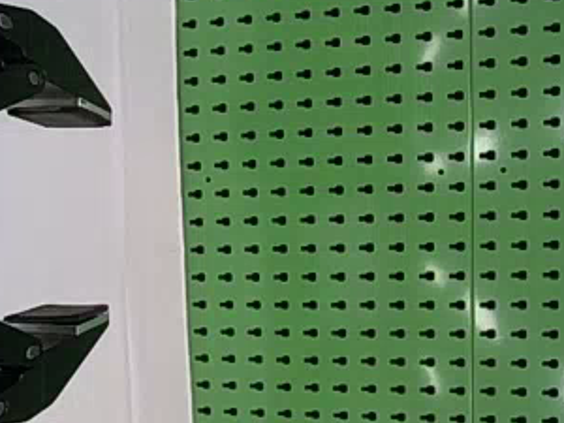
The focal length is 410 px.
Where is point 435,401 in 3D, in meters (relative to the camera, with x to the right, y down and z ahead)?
(0.258, 0.321, 0.675)

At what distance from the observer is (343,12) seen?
0.678m

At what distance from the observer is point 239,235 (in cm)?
71.4

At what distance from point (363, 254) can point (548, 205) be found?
0.305 meters

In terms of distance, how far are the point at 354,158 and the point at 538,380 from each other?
1.558 ft

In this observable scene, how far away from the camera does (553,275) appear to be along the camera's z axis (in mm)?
656

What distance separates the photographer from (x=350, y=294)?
2.270ft

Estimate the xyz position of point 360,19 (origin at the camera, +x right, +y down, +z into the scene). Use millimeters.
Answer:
(130, -319, 676)

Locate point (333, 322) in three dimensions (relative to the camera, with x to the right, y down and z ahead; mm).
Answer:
(89, 191, 696)

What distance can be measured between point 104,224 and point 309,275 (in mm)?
342

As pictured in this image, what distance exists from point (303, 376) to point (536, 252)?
0.440 meters

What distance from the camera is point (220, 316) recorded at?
721mm

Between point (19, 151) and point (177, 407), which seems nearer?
point (19, 151)

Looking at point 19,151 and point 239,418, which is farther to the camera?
point 239,418

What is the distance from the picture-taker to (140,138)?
0.672 metres

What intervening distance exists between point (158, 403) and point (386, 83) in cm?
65.6

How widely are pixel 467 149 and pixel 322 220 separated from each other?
10.40 inches

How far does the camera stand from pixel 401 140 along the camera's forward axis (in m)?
0.674

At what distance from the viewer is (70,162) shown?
61.1 cm

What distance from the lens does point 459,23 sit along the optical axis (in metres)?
0.656
